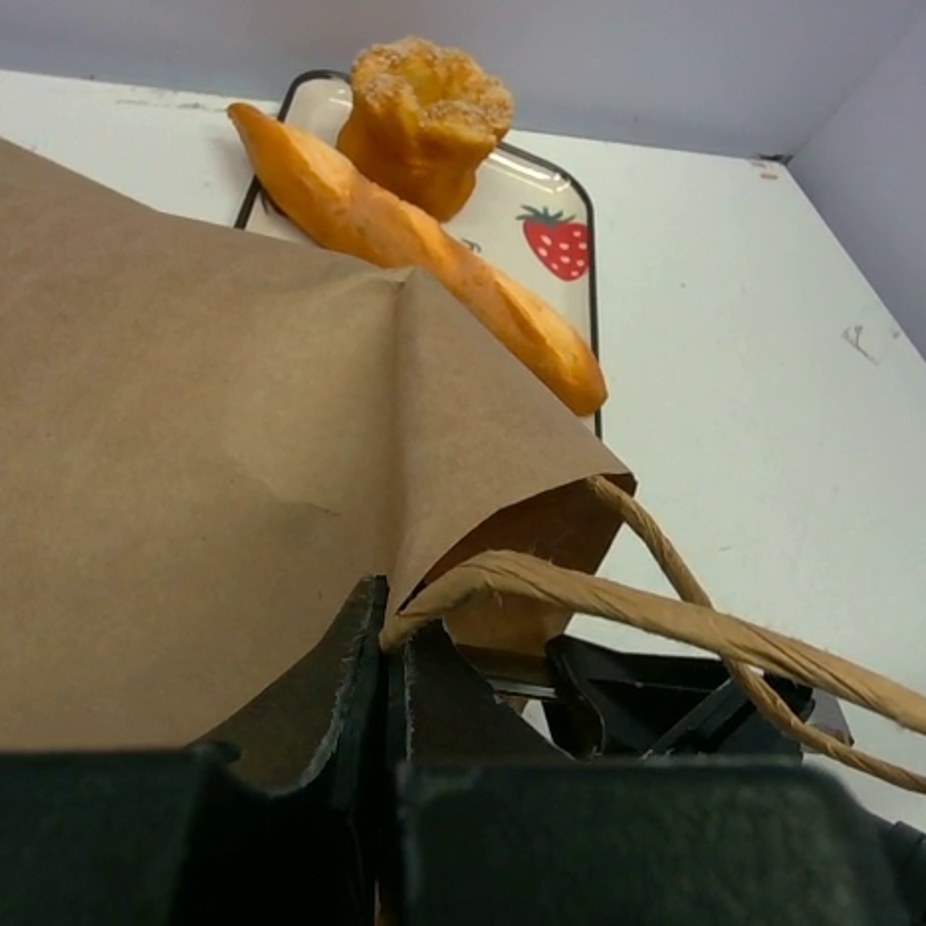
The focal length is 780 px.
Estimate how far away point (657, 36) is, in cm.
70.5
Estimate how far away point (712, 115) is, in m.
0.825
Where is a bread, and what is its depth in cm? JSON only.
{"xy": [429, 114], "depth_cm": 52.4}
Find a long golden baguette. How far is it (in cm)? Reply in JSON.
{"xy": [346, 213], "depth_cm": 49.9}
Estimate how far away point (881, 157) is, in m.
0.843
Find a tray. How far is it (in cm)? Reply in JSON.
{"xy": [526, 217], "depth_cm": 63.9}
